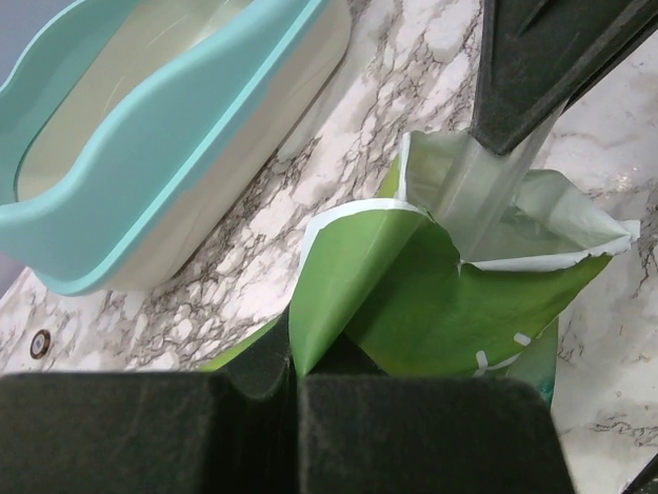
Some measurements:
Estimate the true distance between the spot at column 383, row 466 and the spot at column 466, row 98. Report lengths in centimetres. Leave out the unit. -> 40.4
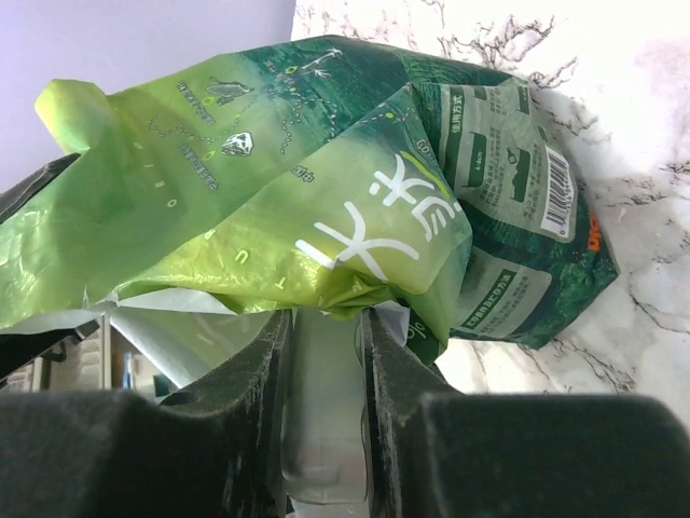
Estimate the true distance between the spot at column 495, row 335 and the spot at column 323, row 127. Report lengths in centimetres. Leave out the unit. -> 12.1
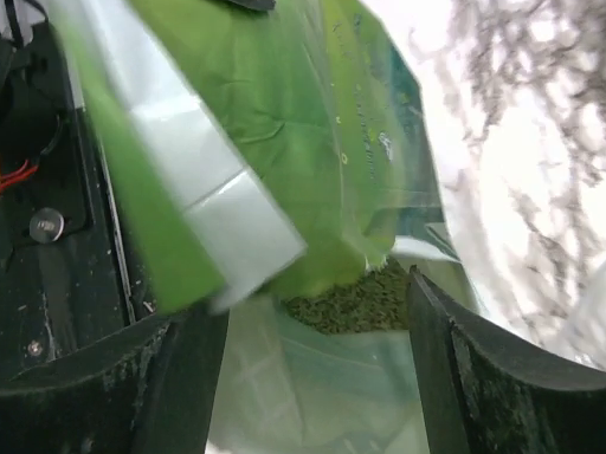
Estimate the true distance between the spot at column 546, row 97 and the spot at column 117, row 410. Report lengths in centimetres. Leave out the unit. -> 38.6
